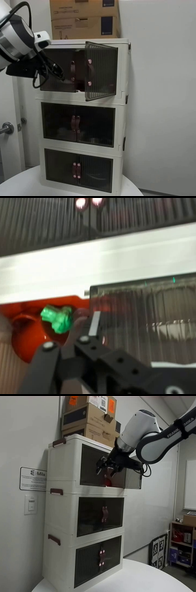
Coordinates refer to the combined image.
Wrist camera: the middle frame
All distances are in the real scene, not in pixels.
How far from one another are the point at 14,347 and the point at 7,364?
0.033 metres

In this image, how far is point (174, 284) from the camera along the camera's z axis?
0.221 m

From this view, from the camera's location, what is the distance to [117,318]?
0.233 meters

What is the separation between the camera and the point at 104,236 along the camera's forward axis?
10.58 inches

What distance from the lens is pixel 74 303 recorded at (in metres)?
0.395

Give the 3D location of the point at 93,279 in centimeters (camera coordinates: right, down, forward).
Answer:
(-0.5, -2.0, 24.7)

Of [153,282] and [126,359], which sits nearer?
[126,359]

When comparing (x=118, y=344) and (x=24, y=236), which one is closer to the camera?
(x=118, y=344)

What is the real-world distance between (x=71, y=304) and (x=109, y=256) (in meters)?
0.177

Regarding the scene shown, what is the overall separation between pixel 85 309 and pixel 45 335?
8.9 cm

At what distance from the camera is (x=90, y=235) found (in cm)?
27.8

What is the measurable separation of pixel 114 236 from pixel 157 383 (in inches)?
8.65

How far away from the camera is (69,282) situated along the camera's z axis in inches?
10.03

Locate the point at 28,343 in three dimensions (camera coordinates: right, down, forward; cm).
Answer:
(-13.4, 9.3, 40.5)

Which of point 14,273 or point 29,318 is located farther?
point 29,318

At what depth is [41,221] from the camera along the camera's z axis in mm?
320

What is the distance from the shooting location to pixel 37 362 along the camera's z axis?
0.321 ft
